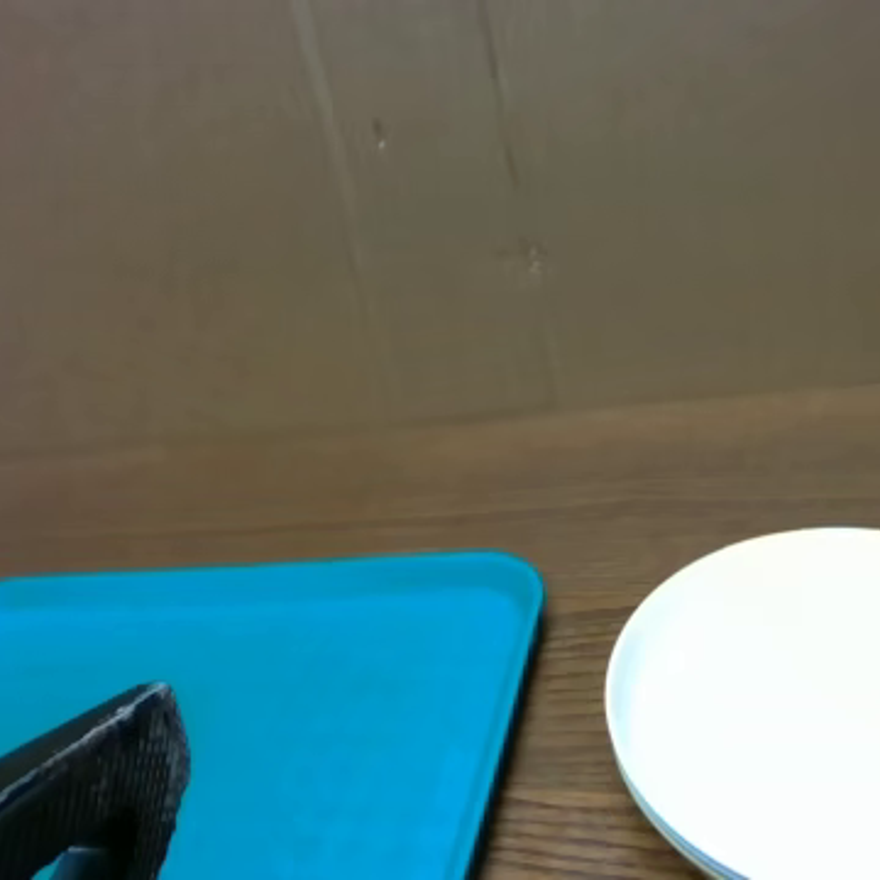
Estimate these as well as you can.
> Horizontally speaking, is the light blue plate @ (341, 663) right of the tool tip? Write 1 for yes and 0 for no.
0
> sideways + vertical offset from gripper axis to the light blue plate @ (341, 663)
To line the gripper up with the light blue plate @ (341, 663) in its own frame, it should move 11.4 centimeters to the left and 20.3 centimeters down.
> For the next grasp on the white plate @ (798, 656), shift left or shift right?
To center on the white plate @ (798, 656), the arm must translate right.
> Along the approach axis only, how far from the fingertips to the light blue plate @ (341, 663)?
The remaining forward travel before the fingers are even with the light blue plate @ (341, 663) is 24.9 centimeters.
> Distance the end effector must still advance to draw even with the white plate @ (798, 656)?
The gripper's remaining advance to be level with the white plate @ (798, 656) is 20.3 centimeters.
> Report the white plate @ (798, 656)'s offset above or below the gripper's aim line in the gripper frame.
In the end effector's frame, the vertical correction needed to align with the white plate @ (798, 656) is 15.9 centimeters down.
